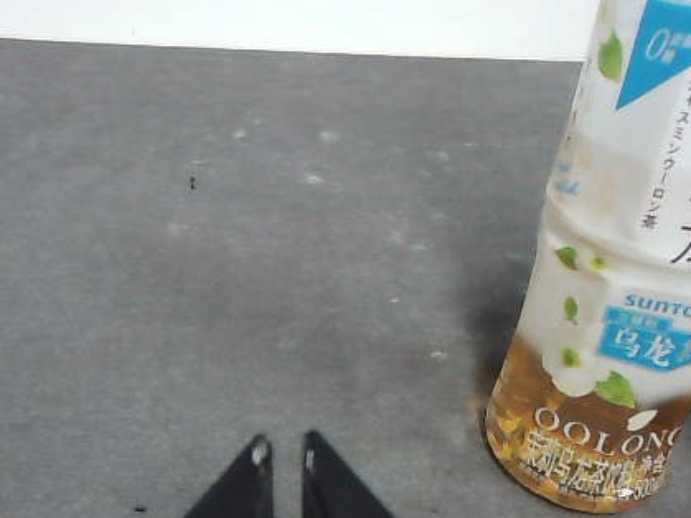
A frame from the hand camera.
Q: Camera distance of point column 540, row 75 in cm? Return JSON.
A: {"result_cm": 69.3}
Q: the depth at point column 188, row 96 in cm? Return JSON.
A: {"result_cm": 58.0}
Q: Camera distance of point column 267, row 370 in cm? Return JSON.
A: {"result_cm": 31.7}
Q: Hey, which is nearer the camera, point column 10, row 446 or point column 324, row 332? Return JSON.
A: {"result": "point column 10, row 446"}
